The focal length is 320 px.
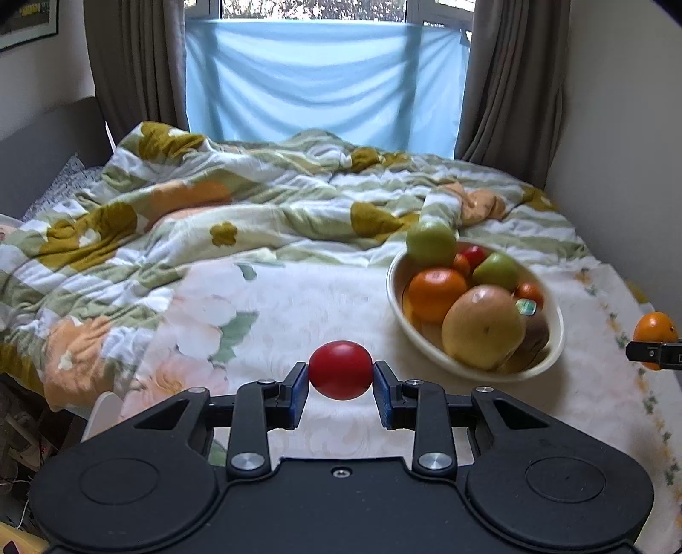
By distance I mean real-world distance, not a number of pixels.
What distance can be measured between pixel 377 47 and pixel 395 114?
33.4 centimetres

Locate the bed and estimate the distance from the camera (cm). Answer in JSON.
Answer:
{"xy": [298, 307], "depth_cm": 31.1}

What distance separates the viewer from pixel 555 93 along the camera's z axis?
88.5 cm

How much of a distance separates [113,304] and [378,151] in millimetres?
1058

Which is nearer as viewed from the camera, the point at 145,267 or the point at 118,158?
the point at 145,267

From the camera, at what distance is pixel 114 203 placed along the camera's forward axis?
677 millimetres

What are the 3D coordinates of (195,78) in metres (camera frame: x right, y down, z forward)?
(-0.667, -1.000, 1.077)

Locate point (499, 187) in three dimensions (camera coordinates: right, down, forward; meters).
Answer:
(0.531, -0.372, 0.932)

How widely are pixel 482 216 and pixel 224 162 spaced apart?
0.723 m

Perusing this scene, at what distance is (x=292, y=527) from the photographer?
1.74 inches

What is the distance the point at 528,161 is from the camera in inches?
46.39

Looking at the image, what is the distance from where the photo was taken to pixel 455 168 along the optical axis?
107.6 centimetres

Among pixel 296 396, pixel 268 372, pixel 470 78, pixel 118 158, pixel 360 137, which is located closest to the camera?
pixel 296 396

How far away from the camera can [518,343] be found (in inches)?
8.53

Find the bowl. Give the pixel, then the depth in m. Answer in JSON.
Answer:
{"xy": [554, 341], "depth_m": 0.256}

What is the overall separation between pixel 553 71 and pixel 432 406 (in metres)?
1.485

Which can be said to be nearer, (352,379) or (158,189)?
(352,379)

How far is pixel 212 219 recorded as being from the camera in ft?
2.184

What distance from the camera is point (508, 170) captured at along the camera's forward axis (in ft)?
4.053
